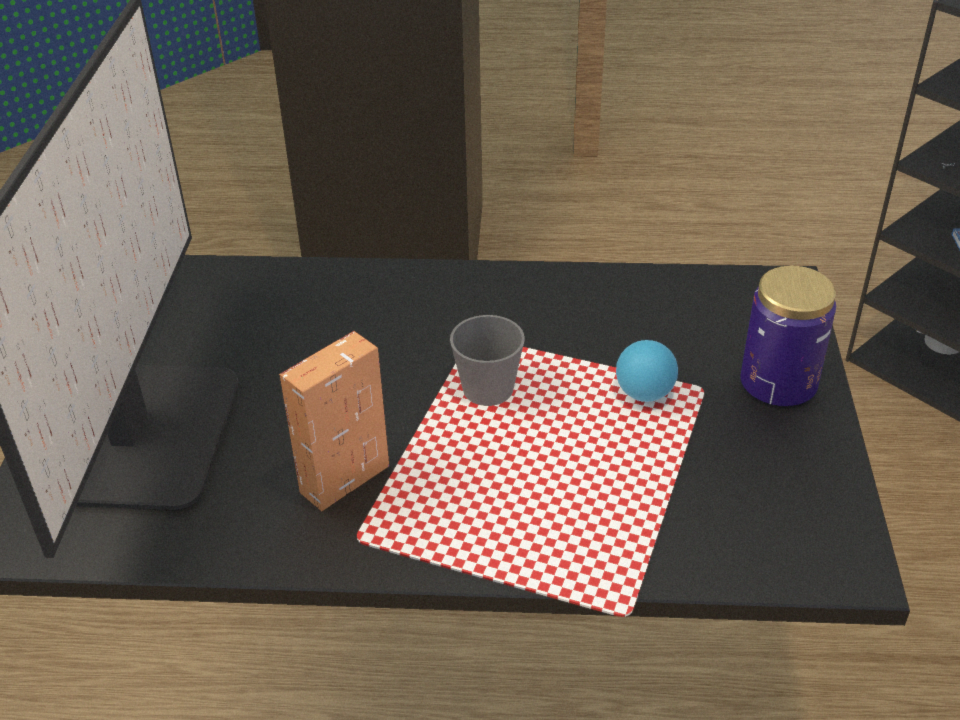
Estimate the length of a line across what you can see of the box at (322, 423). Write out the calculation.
Actual size ≈ 10.1 cm
Edge pixels: (289, 429), (383, 413)
Size in the image = √((383 - 289)² + (429 - 413)²) = 95 px
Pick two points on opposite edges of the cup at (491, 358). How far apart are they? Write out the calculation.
Actual size ≈ 10.2 cm
Edge pixels: (481, 315), (502, 401)
Size in the image = √((502 - 481)² + (401 - 315)²) = 89 px
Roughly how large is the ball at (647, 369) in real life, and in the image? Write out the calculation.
Actual size ≈ 6.8 cm
Edge pixels: (625, 392), (668, 349)
Size in the image = √((668 - 625)² + (392 - 349)²) = 61 px
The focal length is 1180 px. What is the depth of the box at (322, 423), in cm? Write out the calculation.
Depth = focal length × actual size / size in the image = 1180 × 10.1 / 95 = 125.5 cm
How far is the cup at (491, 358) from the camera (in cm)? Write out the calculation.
Depth = focal length × actual size / size in the image = 1180 × 10.2 / 89 = 135.2 cm
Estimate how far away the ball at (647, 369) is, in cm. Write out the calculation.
Depth = focal length × actual size / size in the image = 1180 × 6.8 / 61 = 131.5 cm
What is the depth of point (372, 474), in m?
1.266
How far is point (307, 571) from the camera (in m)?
1.174
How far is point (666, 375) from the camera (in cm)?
130.6
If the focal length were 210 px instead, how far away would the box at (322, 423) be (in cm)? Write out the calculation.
Depth = focal length × actual size / size in the image = 210 × 10.1 / 95 = 22.3 cm
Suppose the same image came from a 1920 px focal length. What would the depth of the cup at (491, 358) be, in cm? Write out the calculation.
Depth = focal length × actual size / size in the image = 1920 × 10.2 / 89 = 220.0 cm
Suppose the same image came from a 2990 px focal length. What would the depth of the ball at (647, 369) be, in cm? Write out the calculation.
Depth = focal length × actual size / size in the image = 2990 × 6.8 / 61 = 333.3 cm
